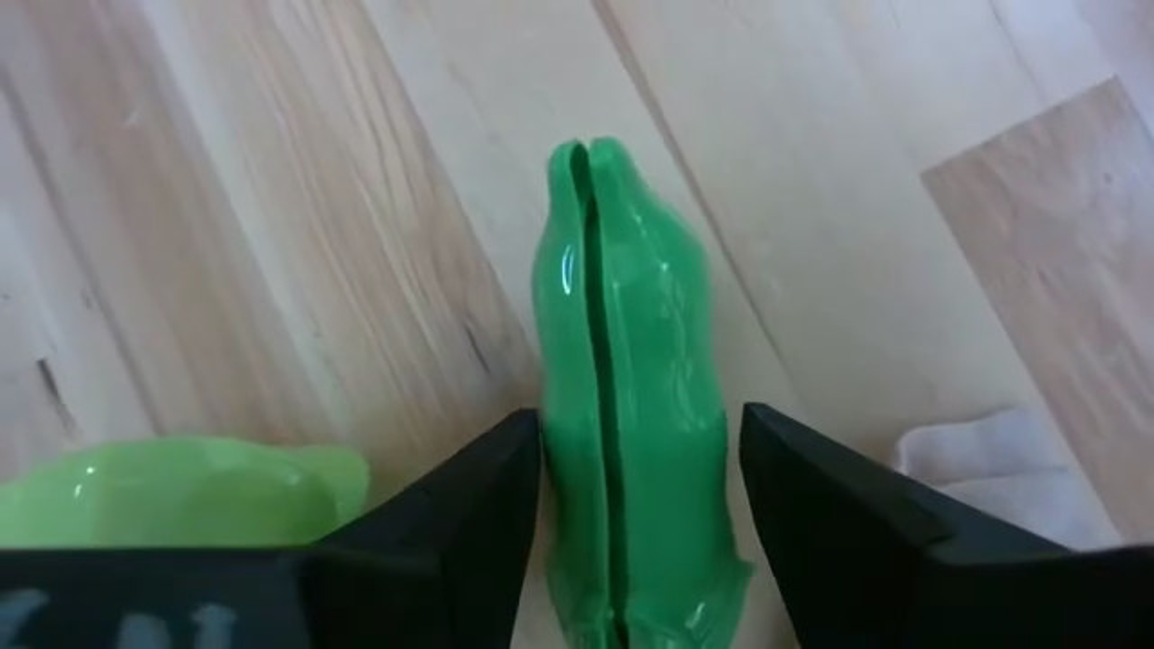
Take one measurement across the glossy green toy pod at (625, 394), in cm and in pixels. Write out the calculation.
True size ≈ 2.8 cm
Opposite edges: (545, 399), (718, 389)
Size in the image = √((718 - 545)² + (399 - 389)²) = 173 px
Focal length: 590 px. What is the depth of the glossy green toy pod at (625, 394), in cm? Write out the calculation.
Distance from the camera = focal length × true size / size in the image = 590 × 2.8 / 173 = 9.5 cm
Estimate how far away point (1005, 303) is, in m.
0.12
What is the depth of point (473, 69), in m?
0.12
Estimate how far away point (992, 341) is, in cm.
11.7
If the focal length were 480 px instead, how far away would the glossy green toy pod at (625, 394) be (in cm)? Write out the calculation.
Distance from the camera = focal length × true size / size in the image = 480 × 2.8 / 173 = 7.8 cm
